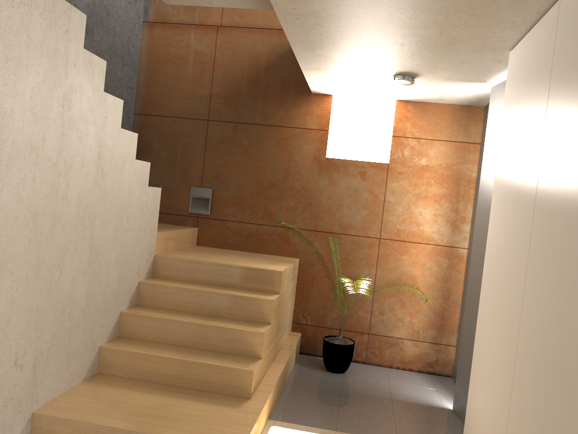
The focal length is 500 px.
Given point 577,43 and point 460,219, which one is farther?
point 460,219

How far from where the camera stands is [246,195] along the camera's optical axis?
16.2 feet

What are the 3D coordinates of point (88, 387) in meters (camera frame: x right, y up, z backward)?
(-1.23, -1.04, -3.07)

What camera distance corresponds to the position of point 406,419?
3.62m

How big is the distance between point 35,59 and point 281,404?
2.72m

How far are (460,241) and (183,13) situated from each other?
3553mm

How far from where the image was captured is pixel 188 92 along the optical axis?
5.01 m

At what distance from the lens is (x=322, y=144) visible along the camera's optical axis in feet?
15.8

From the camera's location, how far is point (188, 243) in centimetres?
478

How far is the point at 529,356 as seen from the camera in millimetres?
2135

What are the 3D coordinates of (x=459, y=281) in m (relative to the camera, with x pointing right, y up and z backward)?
(1.59, -0.60, -4.65)

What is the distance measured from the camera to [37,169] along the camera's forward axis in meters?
2.49

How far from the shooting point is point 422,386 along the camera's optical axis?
4.35m

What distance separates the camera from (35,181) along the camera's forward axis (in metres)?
2.48

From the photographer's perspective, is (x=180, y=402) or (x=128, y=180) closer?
(x=180, y=402)

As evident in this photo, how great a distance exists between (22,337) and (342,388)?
2508mm

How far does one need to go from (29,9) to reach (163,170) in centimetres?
280

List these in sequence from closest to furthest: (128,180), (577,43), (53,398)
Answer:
(577,43)
(53,398)
(128,180)

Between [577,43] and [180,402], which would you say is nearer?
[577,43]

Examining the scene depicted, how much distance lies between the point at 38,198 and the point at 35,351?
81 cm

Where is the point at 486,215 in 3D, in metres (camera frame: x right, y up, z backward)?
(1.44, 0.01, -3.65)

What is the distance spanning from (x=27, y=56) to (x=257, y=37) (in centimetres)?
290

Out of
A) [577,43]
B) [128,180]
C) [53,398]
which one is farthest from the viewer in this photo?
[128,180]
